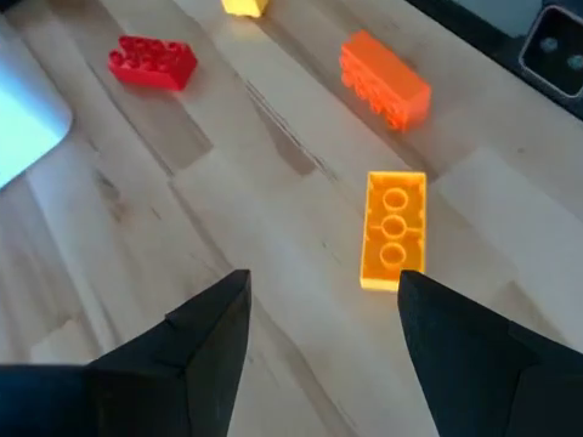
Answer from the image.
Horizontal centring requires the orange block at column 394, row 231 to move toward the left.
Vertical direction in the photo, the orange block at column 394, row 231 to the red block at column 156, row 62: up.
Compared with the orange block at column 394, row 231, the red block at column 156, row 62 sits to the left in the photo.
